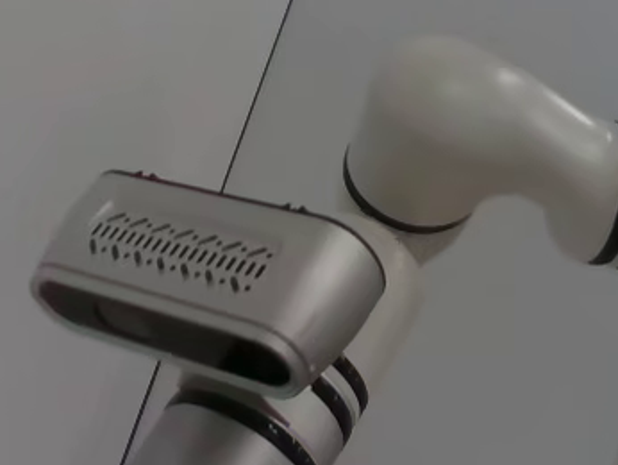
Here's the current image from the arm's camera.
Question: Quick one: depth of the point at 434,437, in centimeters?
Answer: ~88.3 cm

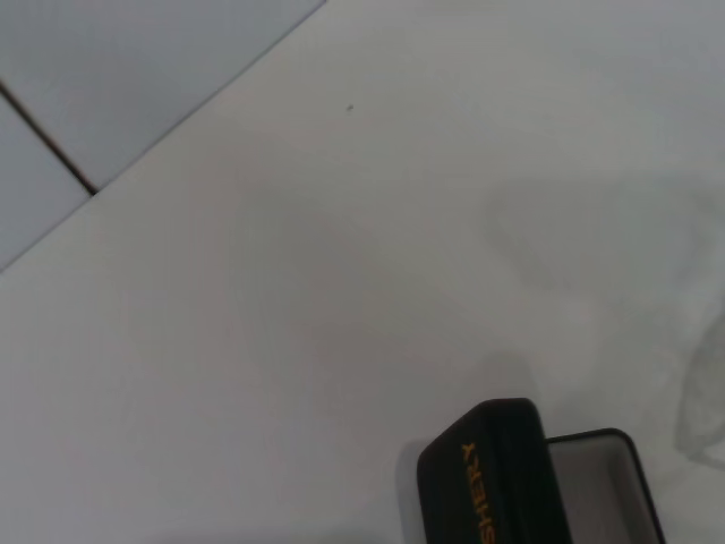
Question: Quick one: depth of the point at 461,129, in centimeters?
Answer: ~39.0 cm

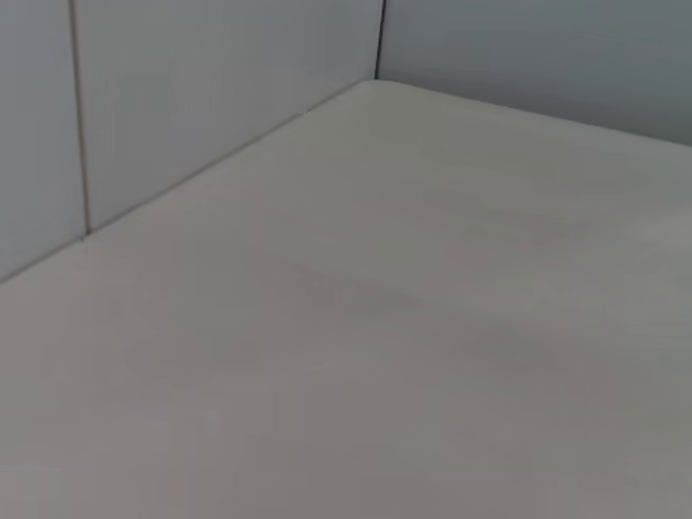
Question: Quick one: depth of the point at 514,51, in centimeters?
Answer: ~72.2 cm

